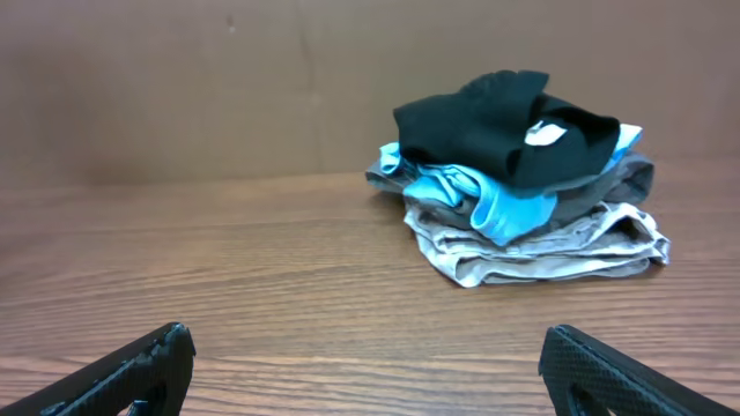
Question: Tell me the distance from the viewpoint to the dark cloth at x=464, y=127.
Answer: ~36.8 centimetres

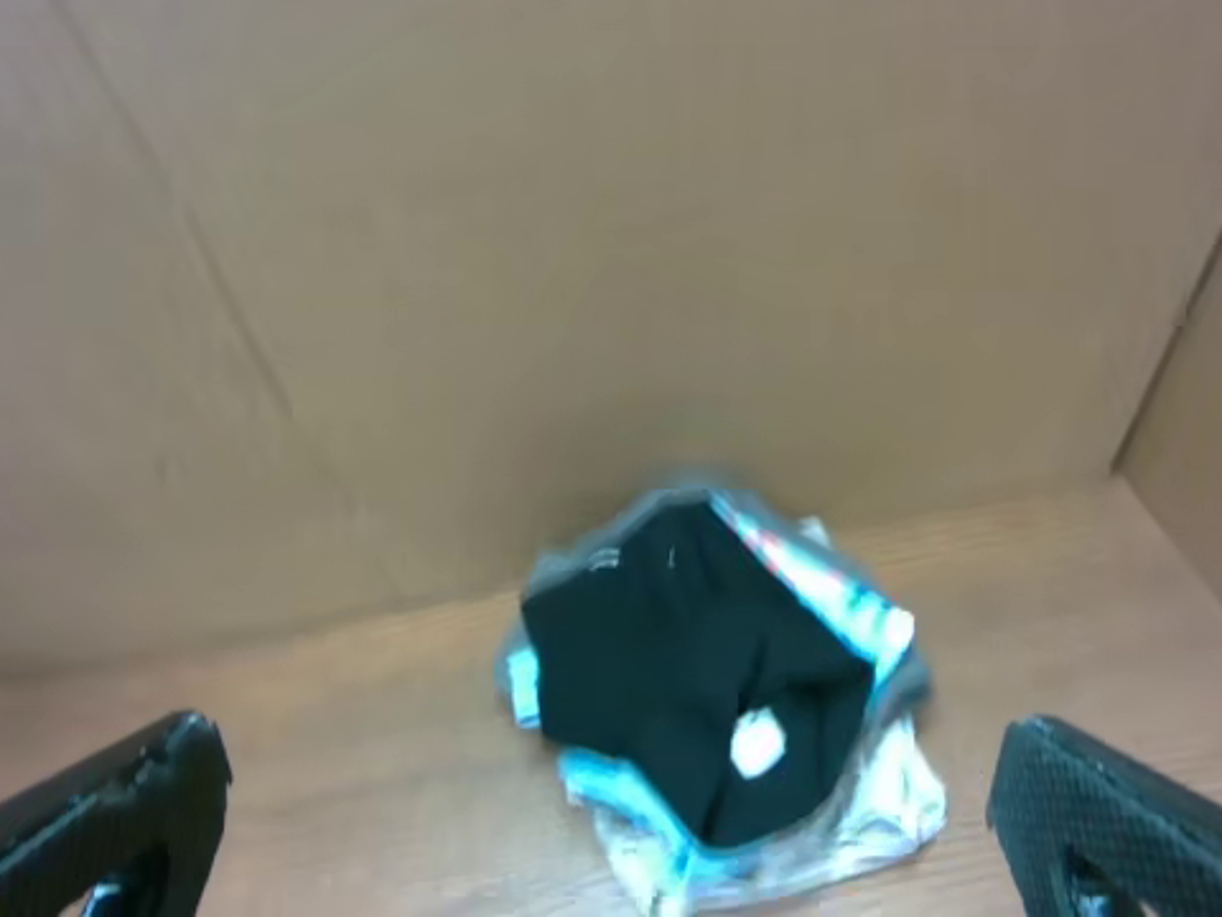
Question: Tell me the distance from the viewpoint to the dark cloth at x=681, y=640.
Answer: ~52.0 centimetres

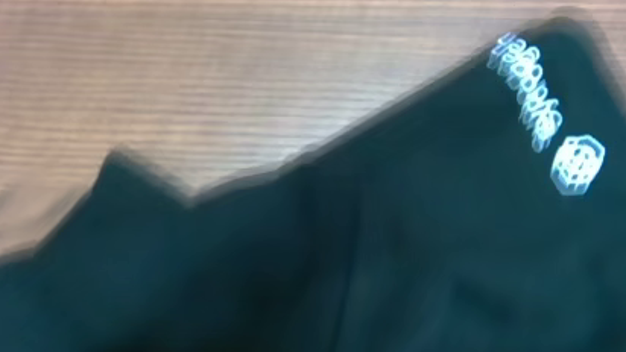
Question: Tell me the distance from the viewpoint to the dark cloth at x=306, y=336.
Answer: ~21.2 centimetres

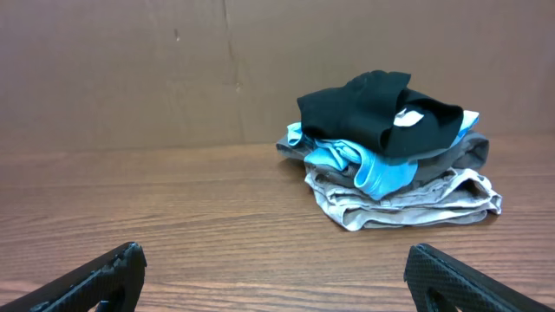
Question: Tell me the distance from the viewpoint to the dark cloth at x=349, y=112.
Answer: ~37.9 centimetres

